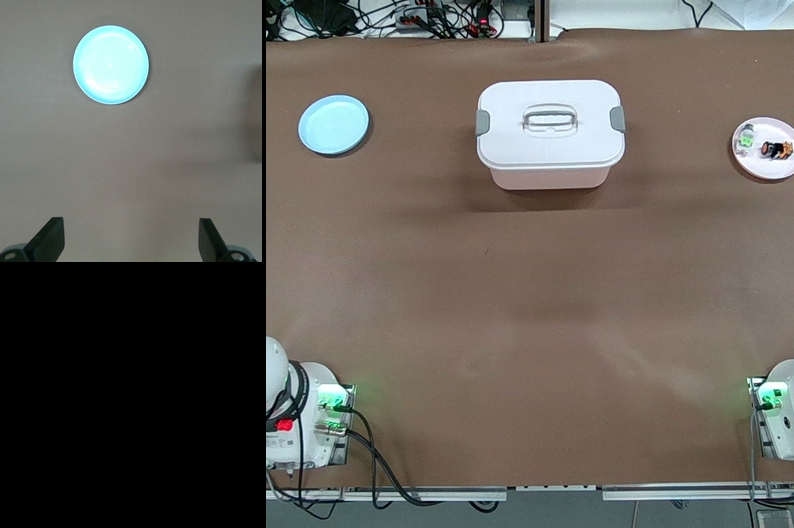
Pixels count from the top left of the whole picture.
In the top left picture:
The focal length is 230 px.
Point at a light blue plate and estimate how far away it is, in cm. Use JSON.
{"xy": [111, 64], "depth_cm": 56.5}
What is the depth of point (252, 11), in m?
0.549
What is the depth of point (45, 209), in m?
0.638
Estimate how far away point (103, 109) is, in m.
0.591
